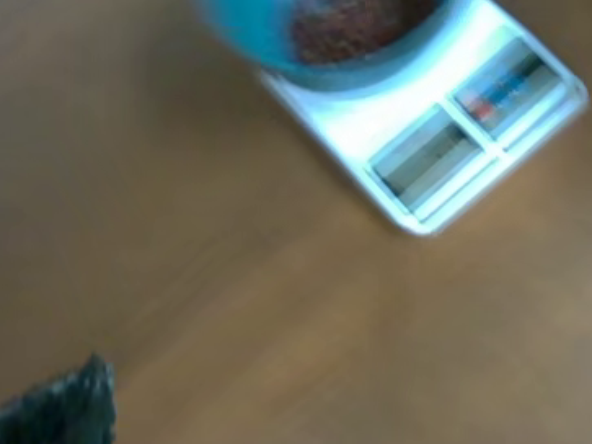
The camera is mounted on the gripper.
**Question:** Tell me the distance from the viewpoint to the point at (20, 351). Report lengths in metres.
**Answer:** 0.397 m

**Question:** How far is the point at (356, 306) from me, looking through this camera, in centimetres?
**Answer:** 34.1 cm

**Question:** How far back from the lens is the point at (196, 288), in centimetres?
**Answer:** 37.4 cm

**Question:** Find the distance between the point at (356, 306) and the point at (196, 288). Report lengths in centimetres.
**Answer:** 11.1 cm

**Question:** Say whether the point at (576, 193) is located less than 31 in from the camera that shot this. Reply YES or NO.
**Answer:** YES

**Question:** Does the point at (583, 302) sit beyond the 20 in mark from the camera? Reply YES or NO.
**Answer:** NO

